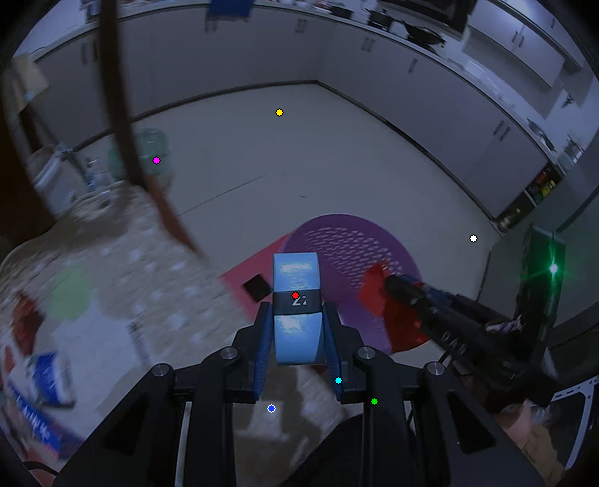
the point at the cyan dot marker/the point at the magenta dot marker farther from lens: The point at the magenta dot marker
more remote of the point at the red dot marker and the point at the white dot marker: The point at the white dot marker
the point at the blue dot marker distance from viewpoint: 6.6 inches
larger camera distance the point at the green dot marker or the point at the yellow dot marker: The point at the yellow dot marker
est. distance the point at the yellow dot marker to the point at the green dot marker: 61.9 inches
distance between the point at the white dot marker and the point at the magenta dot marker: 64.5 inches
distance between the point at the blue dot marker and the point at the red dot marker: 4.9 inches
